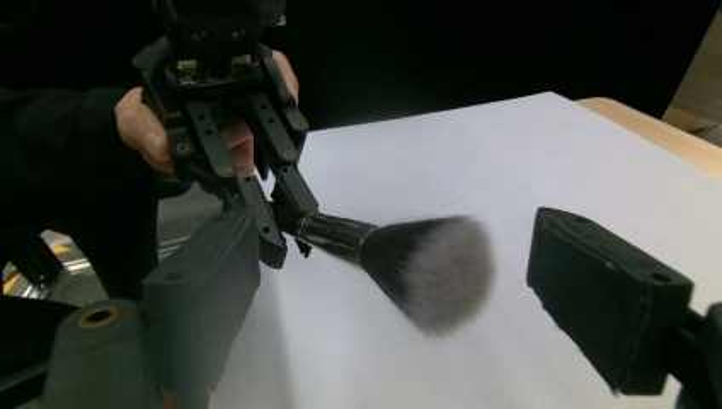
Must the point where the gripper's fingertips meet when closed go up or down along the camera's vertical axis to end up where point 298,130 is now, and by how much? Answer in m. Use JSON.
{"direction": "up", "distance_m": 0.045}

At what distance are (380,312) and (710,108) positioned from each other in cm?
166.7

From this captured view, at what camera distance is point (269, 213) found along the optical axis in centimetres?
16.2

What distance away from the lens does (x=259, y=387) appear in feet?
0.790

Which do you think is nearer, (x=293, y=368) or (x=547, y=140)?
(x=293, y=368)

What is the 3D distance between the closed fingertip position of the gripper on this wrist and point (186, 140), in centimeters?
11.0

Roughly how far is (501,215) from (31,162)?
0.401 meters

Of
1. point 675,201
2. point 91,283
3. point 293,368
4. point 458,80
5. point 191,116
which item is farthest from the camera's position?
point 91,283

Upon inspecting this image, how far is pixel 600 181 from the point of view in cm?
38.9

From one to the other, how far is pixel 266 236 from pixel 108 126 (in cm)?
18.0

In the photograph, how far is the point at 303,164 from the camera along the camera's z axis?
1.550 feet

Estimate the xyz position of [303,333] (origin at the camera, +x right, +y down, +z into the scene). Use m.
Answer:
(-0.042, 0.096, 0.271)

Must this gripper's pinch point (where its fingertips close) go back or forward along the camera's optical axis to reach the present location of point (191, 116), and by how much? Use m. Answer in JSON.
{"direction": "forward", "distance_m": 0.064}

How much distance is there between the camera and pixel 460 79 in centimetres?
85.5

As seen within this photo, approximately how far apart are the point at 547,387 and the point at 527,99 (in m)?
0.471

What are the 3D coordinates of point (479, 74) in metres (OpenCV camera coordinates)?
(0.278, -0.301, 0.863)

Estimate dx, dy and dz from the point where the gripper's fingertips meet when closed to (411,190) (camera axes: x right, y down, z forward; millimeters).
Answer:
(47, -21, 293)

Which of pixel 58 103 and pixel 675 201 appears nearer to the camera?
pixel 58 103

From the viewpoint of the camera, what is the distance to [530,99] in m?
0.577

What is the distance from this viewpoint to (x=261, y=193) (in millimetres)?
167

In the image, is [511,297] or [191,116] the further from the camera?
[511,297]

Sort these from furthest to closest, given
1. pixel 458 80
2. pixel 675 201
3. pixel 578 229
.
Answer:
pixel 458 80 > pixel 675 201 > pixel 578 229

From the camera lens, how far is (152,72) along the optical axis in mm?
182

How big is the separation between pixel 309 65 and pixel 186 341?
73.7 centimetres

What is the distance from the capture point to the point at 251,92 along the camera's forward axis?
0.662 feet

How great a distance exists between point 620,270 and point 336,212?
32.7 cm

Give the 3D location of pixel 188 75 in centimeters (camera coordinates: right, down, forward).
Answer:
(-8.6, -6.4, 18.4)
